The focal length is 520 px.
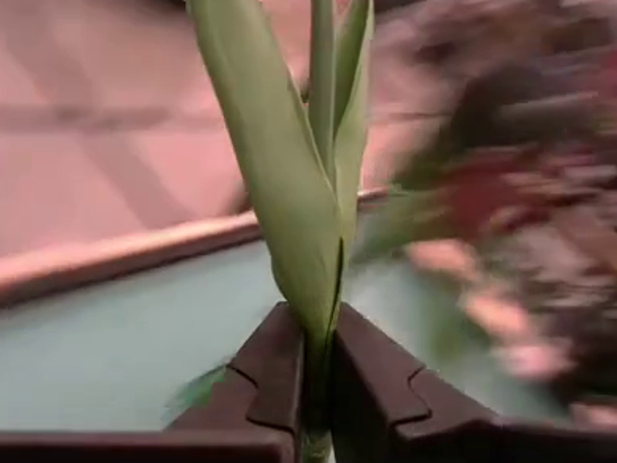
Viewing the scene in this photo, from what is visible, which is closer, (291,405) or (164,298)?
(291,405)

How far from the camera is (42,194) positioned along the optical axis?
1.673 m

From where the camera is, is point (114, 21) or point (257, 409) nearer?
point (257, 409)

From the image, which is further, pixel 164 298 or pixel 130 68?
pixel 130 68

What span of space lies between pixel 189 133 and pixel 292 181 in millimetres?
2463

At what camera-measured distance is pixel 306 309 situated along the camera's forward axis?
94mm

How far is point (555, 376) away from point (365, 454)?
0.702 meters

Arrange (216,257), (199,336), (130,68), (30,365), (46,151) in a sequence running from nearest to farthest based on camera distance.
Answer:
(30,365)
(199,336)
(216,257)
(46,151)
(130,68)

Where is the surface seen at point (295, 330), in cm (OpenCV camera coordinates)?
(-0.2, 1.7, 8.9)

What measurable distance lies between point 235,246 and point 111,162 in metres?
1.597

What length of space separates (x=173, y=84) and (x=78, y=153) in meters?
0.933

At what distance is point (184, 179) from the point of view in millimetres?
2159

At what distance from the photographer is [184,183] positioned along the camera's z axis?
2.149 m

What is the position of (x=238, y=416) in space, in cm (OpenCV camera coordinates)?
(-0.8, 2.2, 6.0)

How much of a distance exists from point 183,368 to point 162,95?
7.756 feet

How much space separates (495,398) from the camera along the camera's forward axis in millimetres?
628

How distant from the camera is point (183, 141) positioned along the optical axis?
2.362 metres

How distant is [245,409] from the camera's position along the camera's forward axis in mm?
62

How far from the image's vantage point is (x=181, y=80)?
2787 mm

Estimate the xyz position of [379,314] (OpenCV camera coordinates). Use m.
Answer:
(0.083, 0.100, 0.622)

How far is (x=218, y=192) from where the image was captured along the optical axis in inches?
87.48

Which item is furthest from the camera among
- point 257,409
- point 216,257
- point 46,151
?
point 46,151

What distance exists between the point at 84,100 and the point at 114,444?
7.975ft
